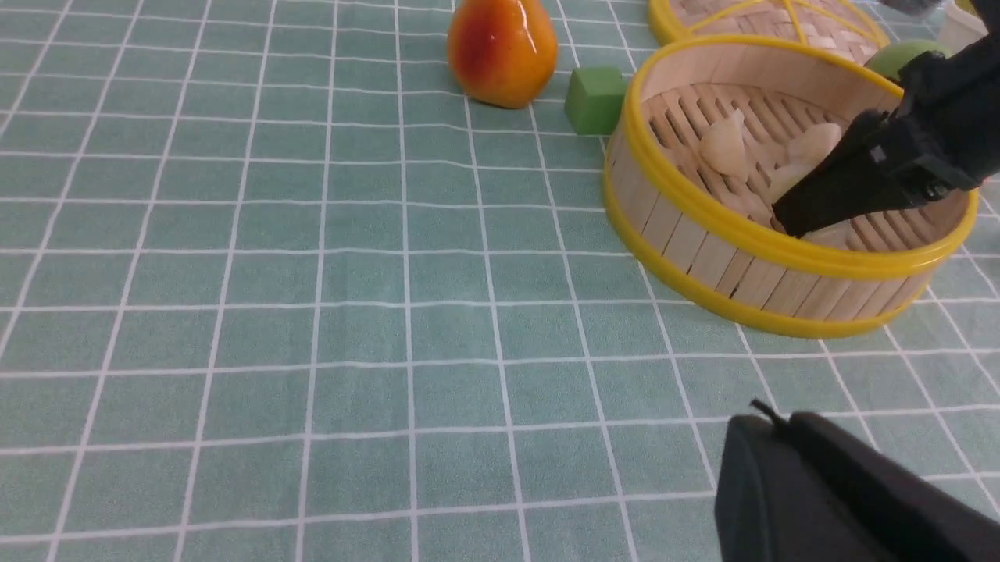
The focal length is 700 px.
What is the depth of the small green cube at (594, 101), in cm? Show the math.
True size: about 4.9 cm
Edges: (587, 134), (602, 66)
Size in the image = sqrt((602 - 587)^2 + (134 - 66)^2) = 70 px
Distance from the camera = focal length * true size / size in the image = 700 * 4.9 / 70 = 49.0 cm
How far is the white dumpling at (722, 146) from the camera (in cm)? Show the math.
True size: about 2.7 cm
Edges: (700, 149), (744, 145)
Size in the image = sqrt((744 - 700)^2 + (149 - 145)^2) = 44 px
Distance from the camera = focal length * true size / size in the image = 700 * 2.7 / 44 = 43.0 cm
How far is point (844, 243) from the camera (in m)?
0.419
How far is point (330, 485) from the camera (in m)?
0.315
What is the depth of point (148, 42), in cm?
51.6
